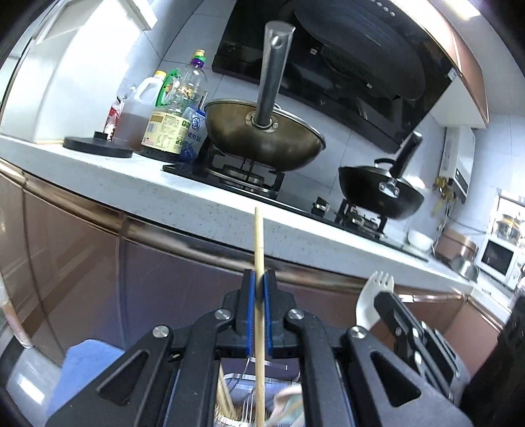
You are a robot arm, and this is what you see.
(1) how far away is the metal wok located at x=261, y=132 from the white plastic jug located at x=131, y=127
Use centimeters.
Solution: 34.5
